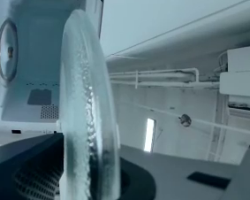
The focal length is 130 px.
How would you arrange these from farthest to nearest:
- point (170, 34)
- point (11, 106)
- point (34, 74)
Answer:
point (170, 34) > point (34, 74) > point (11, 106)

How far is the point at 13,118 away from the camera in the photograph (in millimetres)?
234

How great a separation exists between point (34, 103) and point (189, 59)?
2.842m

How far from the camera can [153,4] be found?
33.28 inches

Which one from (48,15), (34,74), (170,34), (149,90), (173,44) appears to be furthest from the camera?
(149,90)

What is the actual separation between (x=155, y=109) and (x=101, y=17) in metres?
3.707

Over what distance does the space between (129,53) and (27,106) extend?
2420 millimetres

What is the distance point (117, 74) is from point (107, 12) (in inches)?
141.85

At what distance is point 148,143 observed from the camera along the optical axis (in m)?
2.912

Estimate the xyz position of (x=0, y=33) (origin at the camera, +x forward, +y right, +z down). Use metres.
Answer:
(0.177, -0.261, -0.142)

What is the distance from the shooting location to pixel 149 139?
2.899 m

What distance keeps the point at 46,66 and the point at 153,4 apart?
854 millimetres

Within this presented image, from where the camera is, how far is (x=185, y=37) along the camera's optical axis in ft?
5.560

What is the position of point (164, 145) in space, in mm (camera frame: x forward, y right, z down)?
(3612, 1031, 1141)

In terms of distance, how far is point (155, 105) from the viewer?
3933 mm

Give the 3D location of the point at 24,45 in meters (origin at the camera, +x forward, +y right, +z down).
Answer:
(0.353, -0.348, -0.191)

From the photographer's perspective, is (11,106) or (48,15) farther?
(48,15)

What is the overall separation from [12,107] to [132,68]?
374.2cm

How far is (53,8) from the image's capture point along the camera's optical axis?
0.333m

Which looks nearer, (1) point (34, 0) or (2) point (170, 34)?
(1) point (34, 0)

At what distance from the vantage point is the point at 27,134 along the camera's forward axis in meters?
0.259

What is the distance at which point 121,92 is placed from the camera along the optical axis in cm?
526.7

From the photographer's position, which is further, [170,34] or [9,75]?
[170,34]
